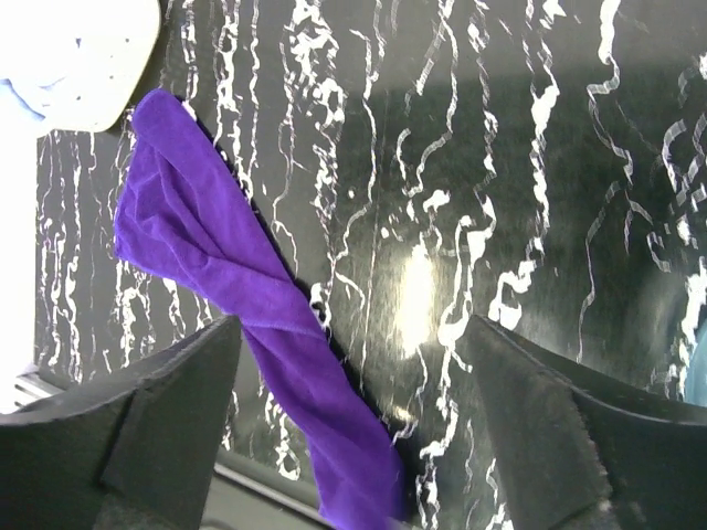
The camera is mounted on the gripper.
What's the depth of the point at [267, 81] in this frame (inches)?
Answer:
Its depth is about 17.1 in.
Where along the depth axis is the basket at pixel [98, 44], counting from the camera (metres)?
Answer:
The basket at pixel [98, 44] sits about 0.489 m away.
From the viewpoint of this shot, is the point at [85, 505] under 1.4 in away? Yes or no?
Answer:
No
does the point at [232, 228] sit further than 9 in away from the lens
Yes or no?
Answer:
Yes
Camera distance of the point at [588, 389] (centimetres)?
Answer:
Looks like 8.3 cm.
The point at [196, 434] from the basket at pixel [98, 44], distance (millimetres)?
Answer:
approx 547 mm
